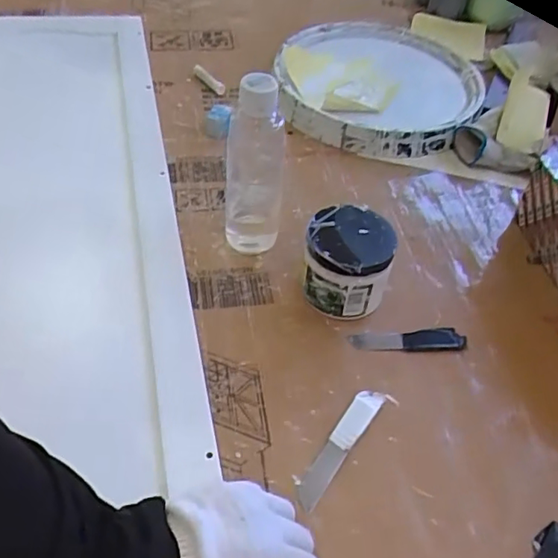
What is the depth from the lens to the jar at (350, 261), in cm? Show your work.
Edges: (348, 204), (348, 319)
Physical size across the view ≈ 10.8 cm
Size in the image = 319 - 204 = 115 px
Focal length ≈ 580 px
Depth = focal length × physical size / size in the image = 580 × 10.8 / 115 = 54.5 cm
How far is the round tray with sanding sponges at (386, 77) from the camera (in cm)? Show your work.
Edges: (273, 63), (479, 114)
Physical size across the view ≈ 28.6 cm
Size in the image = √((479 - 273)² + (114 - 63)²) = 212 px
Depth = focal length × physical size / size in the image = 580 × 28.6 / 212 = 78.2 cm
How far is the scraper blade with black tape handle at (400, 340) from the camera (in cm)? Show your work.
Edges: (350, 343), (466, 338)
Physical size across the view ≈ 10.7 cm
Size in the image = √((466 - 350)² + (343 - 338)²) = 116 px
Depth = focal length × physical size / size in the image = 580 × 10.7 / 116 = 53.5 cm
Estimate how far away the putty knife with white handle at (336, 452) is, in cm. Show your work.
Edges: (375, 392), (300, 505)
Physical size across the view ≈ 10.8 cm
Size in the image = √((375 - 300)² + (505 - 392)²) = 136 px
Depth = focal length × physical size / size in the image = 580 × 10.8 / 136 = 46.1 cm
